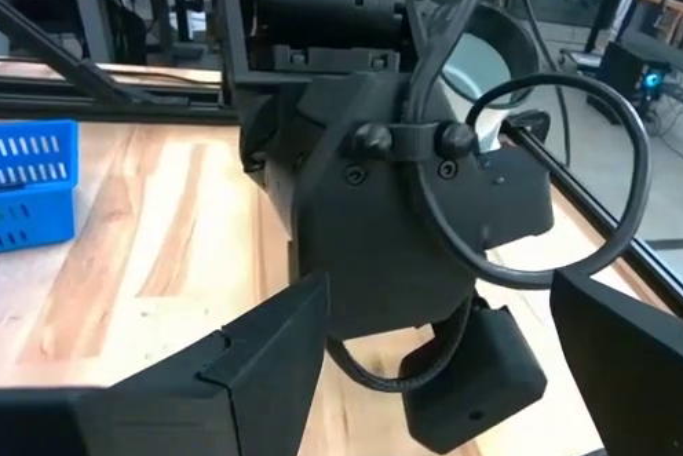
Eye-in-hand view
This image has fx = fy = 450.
Prompt: Along the gripper's axis, how far is the blue tray at <24, 152> ahead of the jaws, in centimetres? Reply in plain English.
Response: Along where the gripper points, the separation between its tips and the blue tray at <24, 152> is 27.6 centimetres.

Prompt: What is the lateral distance, with direction, from the gripper tips to the blue tray at <24, 152>, in centimetres? Reply in plain English.
Response: For the fingers to line up with the blue tray at <24, 152>, the hand should shift 33.7 centimetres to the left.

